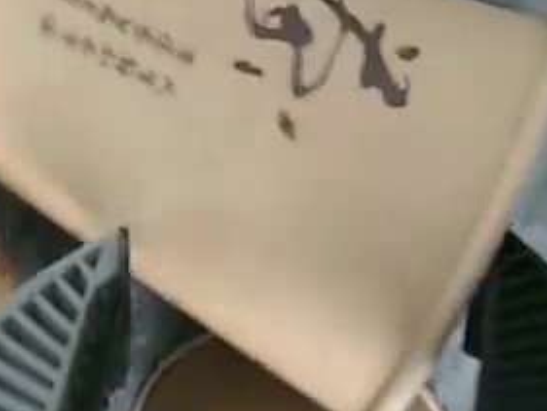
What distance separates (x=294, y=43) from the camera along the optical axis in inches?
4.89

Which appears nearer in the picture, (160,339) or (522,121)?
(522,121)

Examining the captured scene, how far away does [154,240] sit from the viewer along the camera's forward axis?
0.435 feet

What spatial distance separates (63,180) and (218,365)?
0.239 ft

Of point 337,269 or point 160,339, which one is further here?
point 160,339

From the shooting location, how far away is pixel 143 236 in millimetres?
133

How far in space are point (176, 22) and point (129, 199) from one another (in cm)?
2.8

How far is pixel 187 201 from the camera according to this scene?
129 millimetres

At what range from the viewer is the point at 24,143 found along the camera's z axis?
0.465ft

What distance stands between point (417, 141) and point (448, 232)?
1.3 cm

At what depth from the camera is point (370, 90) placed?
12.0cm

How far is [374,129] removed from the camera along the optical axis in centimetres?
12.0

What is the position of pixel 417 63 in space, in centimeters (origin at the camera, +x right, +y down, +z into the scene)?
(2.0, -1.9, 12.0)

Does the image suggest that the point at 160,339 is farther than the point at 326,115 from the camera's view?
Yes

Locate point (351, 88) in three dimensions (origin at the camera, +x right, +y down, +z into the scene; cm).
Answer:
(1.1, -1.6, 12.1)

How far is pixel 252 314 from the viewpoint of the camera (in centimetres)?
12.7

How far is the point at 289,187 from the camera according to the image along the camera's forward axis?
12.3cm

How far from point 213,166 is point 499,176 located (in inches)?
1.55

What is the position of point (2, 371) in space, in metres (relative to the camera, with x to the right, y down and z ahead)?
(-0.030, 0.018, 0.097)

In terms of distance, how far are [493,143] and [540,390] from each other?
3.3 centimetres

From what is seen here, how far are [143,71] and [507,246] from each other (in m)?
0.06
